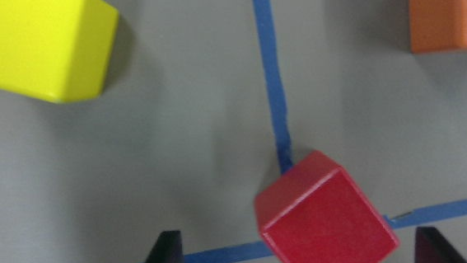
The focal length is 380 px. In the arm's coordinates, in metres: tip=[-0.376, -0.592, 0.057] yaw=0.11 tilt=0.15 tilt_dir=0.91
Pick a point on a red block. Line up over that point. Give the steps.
Red block: at (321, 226)
Where the gripper would land: (291, 228)
Error right in the picture ≈ 0.014 m
Error up in the picture ≈ 0.000 m
Picture right, in the arm's axes = (cos(yaw), sin(yaw)) = (cos(0.11), sin(0.11)) = (0.994, 0.110)
Picture up, in the arm's axes = (-sin(yaw), cos(yaw)) = (-0.110, 0.994)
Move = error right * picture right + error up * picture up = 0.014 * (0.994, 0.110) + 0.000 * (-0.110, 0.994) = (0.014, 0.002) m
Goal = tip + move = (-0.376, -0.592) + (0.014, 0.002) = (-0.362, -0.590) m
Length of the move = sqrt(0.014^2 + 0.002^2) = 0.014 m
Lined up before moving (within 0.02 m)? 0.014 < 0.02, so yes
